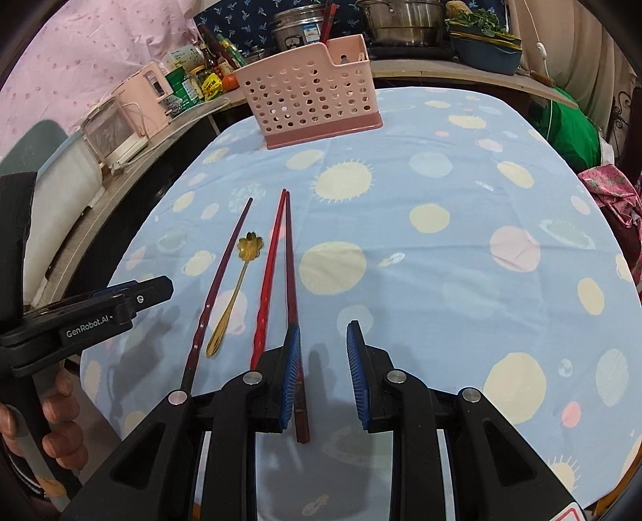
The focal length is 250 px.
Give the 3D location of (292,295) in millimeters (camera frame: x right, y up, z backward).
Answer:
(-23, -20, -186)

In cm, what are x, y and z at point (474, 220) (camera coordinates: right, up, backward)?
(12.8, 4.1, -17.9)

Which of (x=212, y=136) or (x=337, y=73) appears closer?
(x=337, y=73)

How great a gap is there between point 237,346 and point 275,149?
30.2cm

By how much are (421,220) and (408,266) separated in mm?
49

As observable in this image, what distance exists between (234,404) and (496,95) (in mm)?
795

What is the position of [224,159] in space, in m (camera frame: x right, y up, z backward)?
(-0.176, 0.197, -0.391)

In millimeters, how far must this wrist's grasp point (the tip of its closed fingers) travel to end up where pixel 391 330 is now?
49

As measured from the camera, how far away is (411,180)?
225 millimetres

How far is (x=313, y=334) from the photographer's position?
6.53 inches

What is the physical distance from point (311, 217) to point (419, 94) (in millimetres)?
396

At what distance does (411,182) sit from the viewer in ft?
0.735

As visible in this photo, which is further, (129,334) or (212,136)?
(212,136)

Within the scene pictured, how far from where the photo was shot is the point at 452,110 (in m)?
0.312

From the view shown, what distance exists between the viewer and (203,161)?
0.426 meters

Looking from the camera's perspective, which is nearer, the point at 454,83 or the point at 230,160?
the point at 230,160

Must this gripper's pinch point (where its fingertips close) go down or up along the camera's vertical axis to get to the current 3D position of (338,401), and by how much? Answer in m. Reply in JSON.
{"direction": "down", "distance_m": 0.044}

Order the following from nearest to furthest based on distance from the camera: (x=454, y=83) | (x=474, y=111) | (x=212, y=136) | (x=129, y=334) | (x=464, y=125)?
(x=129, y=334) → (x=464, y=125) → (x=474, y=111) → (x=454, y=83) → (x=212, y=136)

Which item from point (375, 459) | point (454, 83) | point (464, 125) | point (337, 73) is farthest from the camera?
point (454, 83)

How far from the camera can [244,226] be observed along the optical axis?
25.4 cm

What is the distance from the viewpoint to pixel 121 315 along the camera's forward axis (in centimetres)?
9.6

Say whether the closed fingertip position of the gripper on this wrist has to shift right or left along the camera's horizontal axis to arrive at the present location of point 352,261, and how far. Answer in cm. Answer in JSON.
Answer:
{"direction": "right", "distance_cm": 2.2}

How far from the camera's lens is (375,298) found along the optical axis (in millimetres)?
169

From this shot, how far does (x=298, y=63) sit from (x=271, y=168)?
0.503 ft

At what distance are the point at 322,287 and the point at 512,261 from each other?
150 mm

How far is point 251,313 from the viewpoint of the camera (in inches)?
7.43

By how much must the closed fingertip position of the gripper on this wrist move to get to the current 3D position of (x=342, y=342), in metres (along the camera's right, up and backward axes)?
(0.012, -0.012, -0.028)
